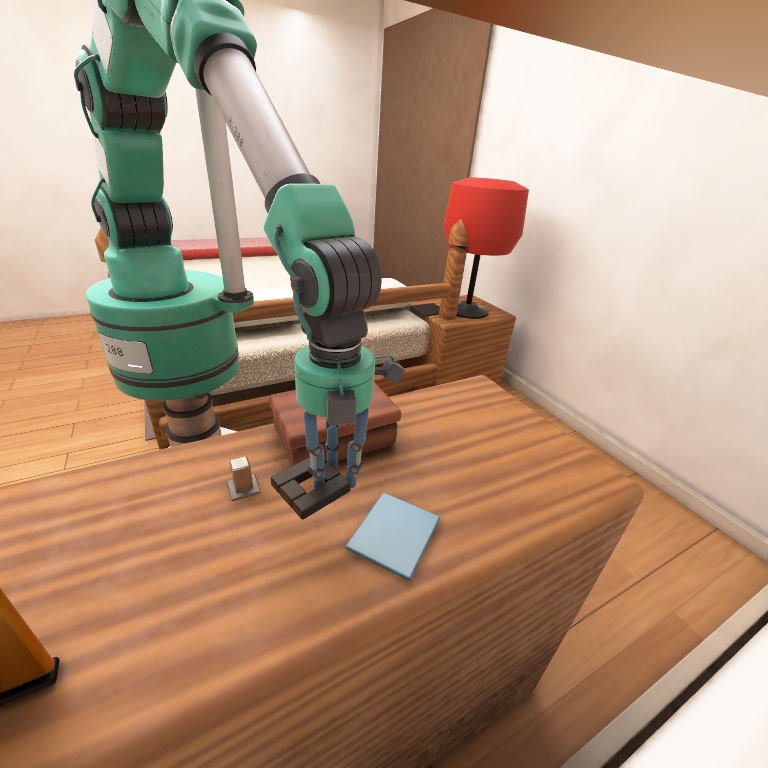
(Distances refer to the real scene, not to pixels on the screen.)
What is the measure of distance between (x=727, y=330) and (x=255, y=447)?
193.8 cm

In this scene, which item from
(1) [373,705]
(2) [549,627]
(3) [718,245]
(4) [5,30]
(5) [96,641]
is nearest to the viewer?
(5) [96,641]

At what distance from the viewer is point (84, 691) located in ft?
1.417

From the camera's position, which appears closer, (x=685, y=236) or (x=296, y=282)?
(x=296, y=282)

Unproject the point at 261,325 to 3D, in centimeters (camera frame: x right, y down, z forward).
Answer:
(-64.8, -31.0, 208.0)

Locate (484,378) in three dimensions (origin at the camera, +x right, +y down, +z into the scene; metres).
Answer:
(0.281, -0.015, 1.100)

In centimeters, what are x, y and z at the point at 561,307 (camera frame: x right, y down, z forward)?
(105.7, -45.6, 234.0)

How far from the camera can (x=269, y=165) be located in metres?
0.424

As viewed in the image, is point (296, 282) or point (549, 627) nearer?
point (296, 282)

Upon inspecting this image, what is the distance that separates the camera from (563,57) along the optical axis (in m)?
2.044

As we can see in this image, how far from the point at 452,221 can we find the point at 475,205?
0.497 ft

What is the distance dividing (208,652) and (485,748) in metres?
1.023

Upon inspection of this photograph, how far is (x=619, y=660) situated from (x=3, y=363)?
3693mm

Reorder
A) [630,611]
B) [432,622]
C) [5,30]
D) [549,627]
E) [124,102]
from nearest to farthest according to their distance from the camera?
[432,622] → [124,102] → [549,627] → [630,611] → [5,30]

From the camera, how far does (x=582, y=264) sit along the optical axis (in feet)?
7.119

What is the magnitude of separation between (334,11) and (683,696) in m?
4.627

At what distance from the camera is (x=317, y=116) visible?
3477mm

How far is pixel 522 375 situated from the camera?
271.9cm

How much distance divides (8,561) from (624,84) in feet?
8.657

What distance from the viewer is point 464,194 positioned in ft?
6.530

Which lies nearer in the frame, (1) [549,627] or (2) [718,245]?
(1) [549,627]

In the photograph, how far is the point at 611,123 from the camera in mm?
1899

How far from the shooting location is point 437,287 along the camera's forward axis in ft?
6.857
